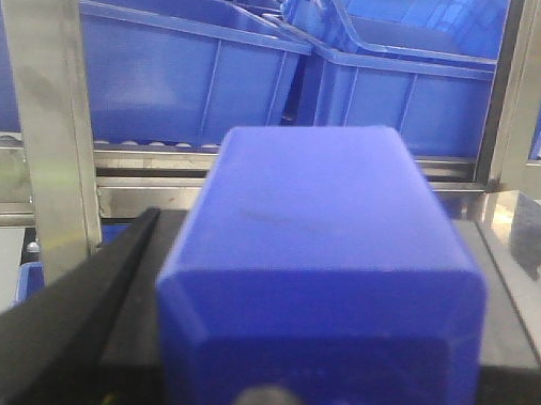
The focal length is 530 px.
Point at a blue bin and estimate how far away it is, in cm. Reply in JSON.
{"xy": [320, 278], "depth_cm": 6.7}
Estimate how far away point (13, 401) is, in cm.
5.6
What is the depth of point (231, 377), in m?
0.068
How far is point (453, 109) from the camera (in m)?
0.835
